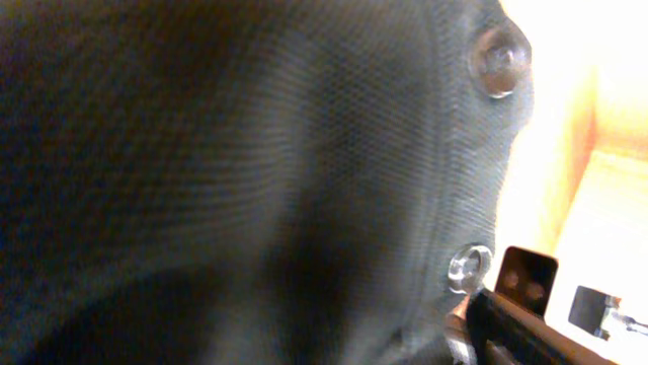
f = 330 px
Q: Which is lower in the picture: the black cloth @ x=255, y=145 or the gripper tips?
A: The gripper tips.
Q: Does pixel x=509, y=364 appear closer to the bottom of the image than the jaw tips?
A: Yes.
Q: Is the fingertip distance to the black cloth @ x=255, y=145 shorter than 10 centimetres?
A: Yes.
